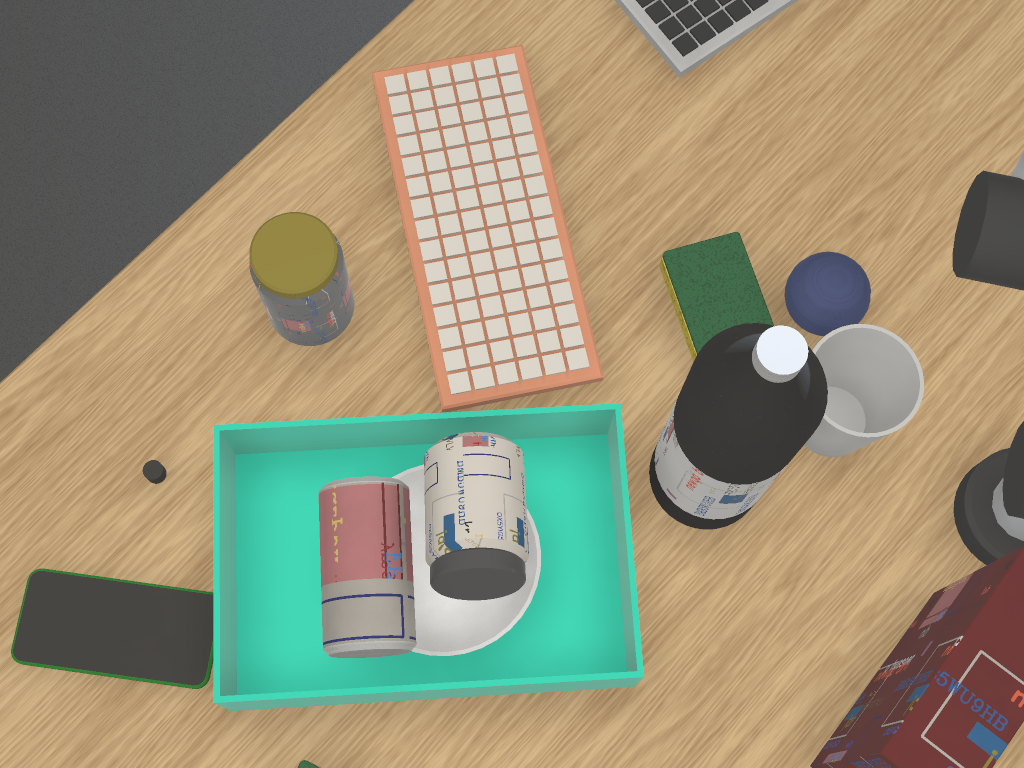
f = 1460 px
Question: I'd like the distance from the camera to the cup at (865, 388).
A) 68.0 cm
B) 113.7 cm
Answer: B) 113.7 cm

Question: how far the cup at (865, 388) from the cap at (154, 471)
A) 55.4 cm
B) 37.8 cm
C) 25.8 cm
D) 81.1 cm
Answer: A) 55.4 cm

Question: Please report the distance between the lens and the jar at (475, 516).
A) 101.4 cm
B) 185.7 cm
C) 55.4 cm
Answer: A) 101.4 cm

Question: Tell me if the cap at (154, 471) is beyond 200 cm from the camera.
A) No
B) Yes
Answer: A) No

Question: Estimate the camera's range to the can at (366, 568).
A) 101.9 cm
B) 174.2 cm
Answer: A) 101.9 cm

